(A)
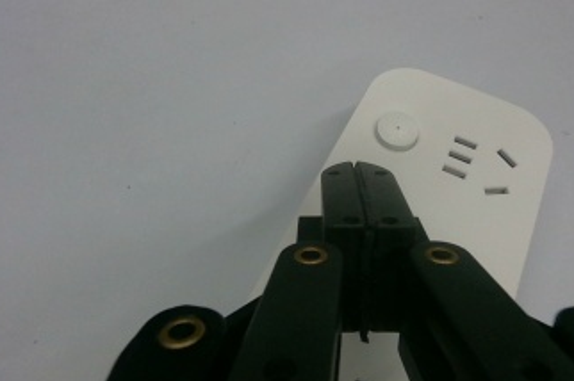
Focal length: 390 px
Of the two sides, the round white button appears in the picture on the right.
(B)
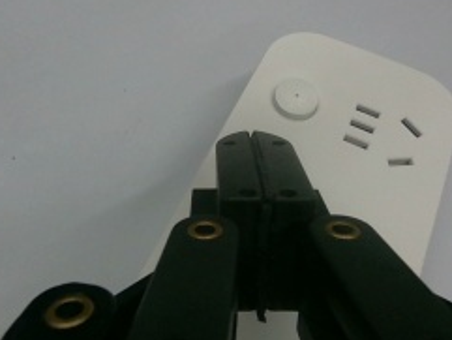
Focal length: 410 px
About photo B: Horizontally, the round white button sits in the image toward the right.
